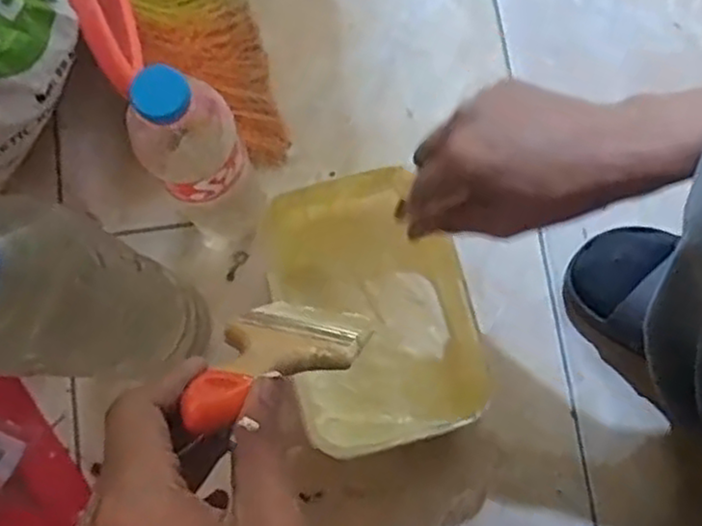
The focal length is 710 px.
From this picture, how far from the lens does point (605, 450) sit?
0.57 m

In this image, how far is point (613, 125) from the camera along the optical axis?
0.37 m

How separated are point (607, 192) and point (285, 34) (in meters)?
0.37

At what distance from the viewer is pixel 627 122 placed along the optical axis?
366 mm

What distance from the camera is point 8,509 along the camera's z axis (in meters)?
0.56

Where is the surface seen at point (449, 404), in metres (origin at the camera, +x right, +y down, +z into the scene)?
(0.080, 0.114, 0.570)

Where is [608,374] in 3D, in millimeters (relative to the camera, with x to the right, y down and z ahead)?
(214, 92, 579)

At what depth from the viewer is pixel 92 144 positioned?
0.60 metres

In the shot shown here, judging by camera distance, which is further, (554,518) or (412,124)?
(412,124)

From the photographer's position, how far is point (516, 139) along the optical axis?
1.243 feet

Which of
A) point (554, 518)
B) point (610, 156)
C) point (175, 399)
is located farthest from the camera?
point (554, 518)

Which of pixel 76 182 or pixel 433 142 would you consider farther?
pixel 76 182

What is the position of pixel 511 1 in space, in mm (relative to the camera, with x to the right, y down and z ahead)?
(148, -241, 649)

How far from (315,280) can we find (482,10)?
11.49 inches

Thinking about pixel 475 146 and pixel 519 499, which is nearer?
pixel 475 146

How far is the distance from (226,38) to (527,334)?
36.1 centimetres

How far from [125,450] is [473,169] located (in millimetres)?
232

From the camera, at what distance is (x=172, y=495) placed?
0.24 m

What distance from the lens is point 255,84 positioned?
2.040 ft

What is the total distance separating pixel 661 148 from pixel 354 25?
35.9cm

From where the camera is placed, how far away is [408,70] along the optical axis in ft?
2.08

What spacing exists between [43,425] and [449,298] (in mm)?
335

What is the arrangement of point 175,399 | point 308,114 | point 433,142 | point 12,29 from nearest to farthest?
point 175,399 → point 433,142 → point 12,29 → point 308,114
